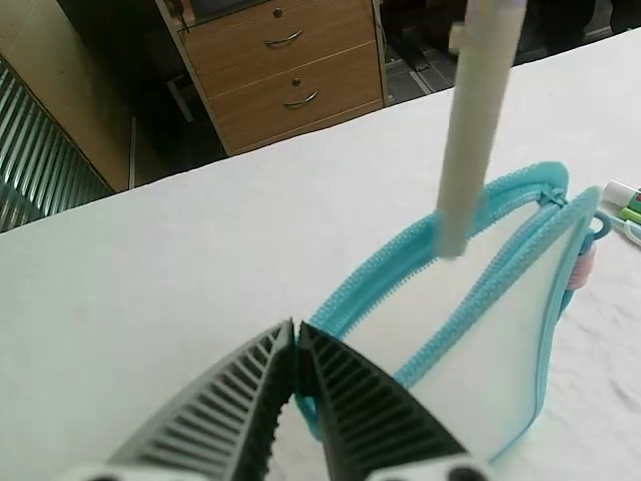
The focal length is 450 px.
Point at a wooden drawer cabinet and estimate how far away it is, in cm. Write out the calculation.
Position in the image: (286, 76)
Opposite edges: (195, 78), (376, 23)
Size in the image = √((376 − 195)² + (78 − 23)²) = 189 px
Actual size ≈ 63.8 cm
Depth = focal length × actual size / size in the image = 450 × 63.8 / 189 = 151.9 cm
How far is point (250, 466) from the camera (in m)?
0.09
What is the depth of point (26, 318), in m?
0.54
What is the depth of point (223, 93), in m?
1.59
